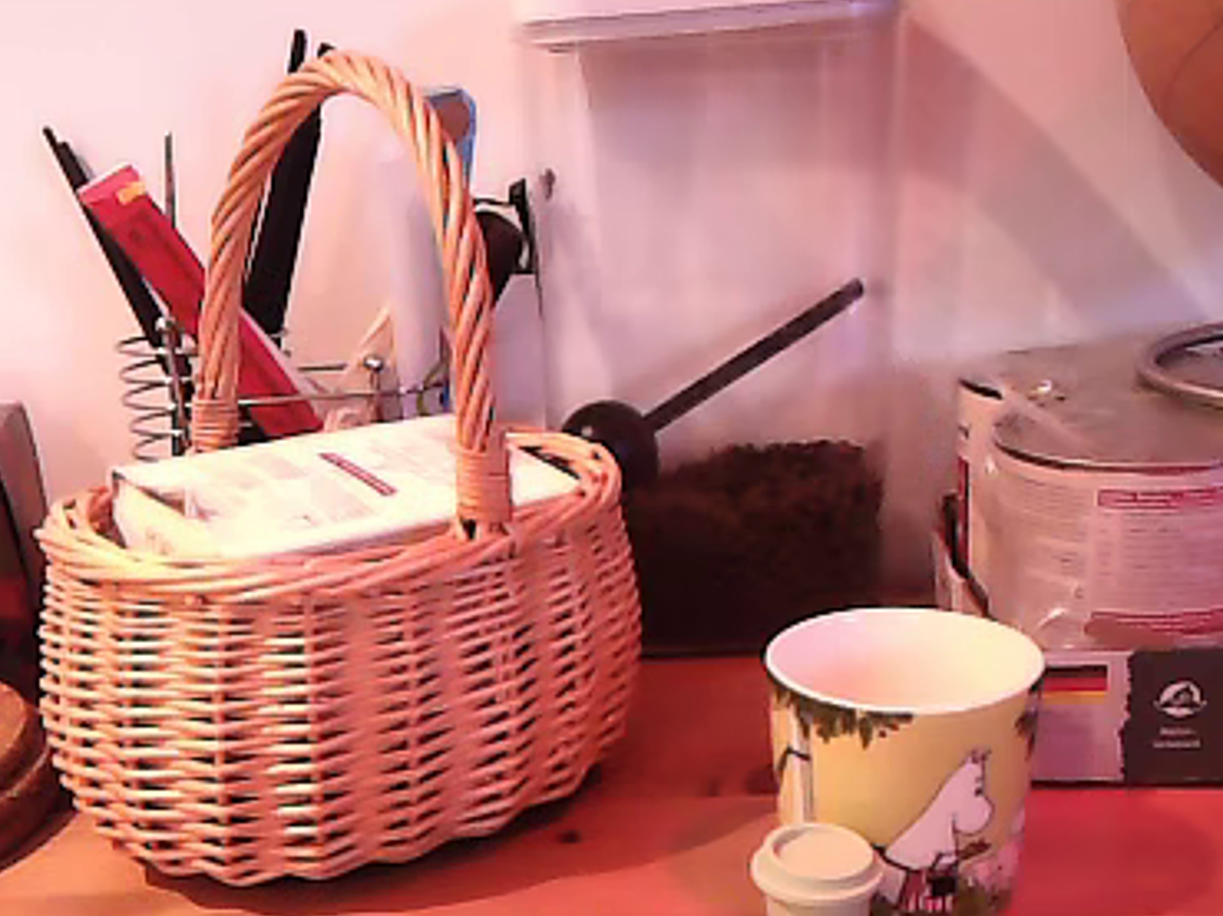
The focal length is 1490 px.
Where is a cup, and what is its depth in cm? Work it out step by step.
Pixel: (904, 719)
Edge pixels: (775, 772), (1029, 772)
Size in the image = 1029 - 775 = 254 px
Real size: about 7.1 cm
Depth = focal length * real size / size in the image = 1490 * 7.1 / 254 = 41.6 cm
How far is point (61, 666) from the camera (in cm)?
50.2
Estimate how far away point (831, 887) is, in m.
0.402
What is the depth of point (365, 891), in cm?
49.6
